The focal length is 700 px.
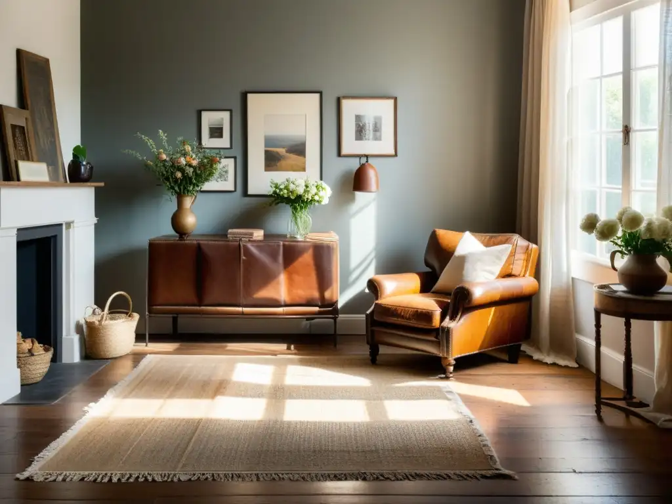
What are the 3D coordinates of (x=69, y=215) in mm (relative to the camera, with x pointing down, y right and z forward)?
(-262, -1913, 5047)

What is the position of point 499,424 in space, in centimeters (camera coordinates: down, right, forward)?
(90, 85, 364)

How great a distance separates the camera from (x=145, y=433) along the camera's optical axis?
11.4 feet

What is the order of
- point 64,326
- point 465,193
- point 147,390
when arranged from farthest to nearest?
1. point 465,193
2. point 64,326
3. point 147,390

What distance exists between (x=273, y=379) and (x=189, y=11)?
126 inches

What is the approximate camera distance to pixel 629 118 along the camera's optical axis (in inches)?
173

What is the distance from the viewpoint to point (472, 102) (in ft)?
19.3

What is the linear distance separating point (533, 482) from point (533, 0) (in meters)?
4.06

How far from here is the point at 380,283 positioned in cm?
501

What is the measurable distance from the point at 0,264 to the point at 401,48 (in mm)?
3548

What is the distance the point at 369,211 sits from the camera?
593cm

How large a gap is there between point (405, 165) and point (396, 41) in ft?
3.38

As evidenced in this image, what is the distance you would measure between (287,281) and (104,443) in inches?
89.9

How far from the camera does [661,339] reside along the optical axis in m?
3.73

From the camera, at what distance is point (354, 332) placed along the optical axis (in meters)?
5.98

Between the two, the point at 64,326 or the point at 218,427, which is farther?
the point at 64,326

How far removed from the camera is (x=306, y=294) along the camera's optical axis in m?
5.39

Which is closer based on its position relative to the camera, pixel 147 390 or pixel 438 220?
pixel 147 390

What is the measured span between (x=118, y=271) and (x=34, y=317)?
41.3 inches

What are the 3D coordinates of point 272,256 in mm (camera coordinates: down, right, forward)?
(38, -489, 5363)

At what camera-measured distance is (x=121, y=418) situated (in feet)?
12.1

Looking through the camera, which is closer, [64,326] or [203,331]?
[64,326]

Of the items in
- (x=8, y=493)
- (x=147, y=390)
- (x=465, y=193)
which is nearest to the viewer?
(x=8, y=493)
